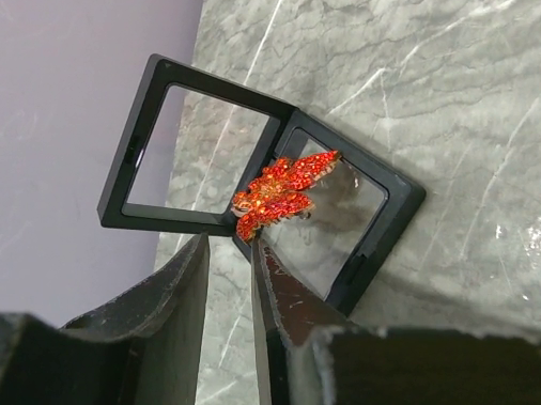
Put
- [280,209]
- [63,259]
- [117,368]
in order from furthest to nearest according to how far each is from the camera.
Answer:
[63,259], [280,209], [117,368]

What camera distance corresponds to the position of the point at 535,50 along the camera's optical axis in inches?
4.77

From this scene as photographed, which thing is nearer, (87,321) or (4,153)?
(87,321)

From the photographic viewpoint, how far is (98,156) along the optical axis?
0.285m

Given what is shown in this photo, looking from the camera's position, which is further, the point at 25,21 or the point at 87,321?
the point at 25,21

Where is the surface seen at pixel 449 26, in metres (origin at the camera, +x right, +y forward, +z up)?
(0.060, 0.142, 0.059)

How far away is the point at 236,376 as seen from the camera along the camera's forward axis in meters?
0.201

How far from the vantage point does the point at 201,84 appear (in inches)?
5.97

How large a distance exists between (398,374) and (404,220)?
0.376ft

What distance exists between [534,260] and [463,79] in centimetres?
5.9

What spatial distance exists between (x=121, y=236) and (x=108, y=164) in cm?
5.4

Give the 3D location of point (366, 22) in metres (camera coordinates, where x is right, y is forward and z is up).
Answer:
(0.039, 0.169, 0.073)

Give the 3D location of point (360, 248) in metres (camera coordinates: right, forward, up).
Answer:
(0.031, 0.148, -0.016)

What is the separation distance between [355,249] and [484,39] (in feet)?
0.259

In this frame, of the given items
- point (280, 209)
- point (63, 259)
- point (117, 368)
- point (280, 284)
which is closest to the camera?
point (117, 368)

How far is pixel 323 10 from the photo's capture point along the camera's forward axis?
0.189 meters

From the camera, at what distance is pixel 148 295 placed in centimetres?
8.9

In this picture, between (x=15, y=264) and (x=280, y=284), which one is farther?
(x=15, y=264)

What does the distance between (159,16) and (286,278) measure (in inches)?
10.35

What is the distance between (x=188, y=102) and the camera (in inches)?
10.85

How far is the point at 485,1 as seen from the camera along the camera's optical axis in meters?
0.133

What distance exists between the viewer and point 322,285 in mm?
168
